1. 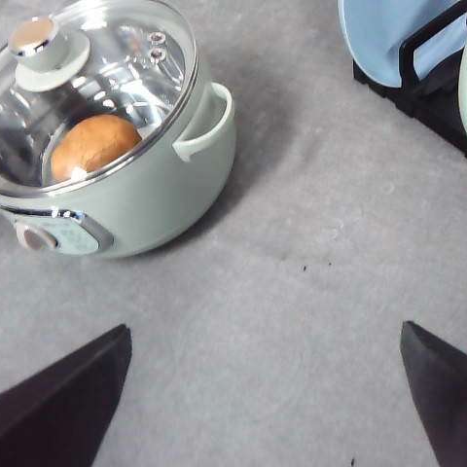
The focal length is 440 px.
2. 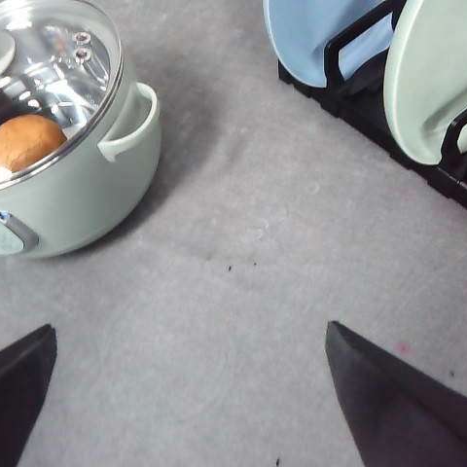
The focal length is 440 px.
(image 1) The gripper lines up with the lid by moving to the left.
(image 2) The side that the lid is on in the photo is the left.
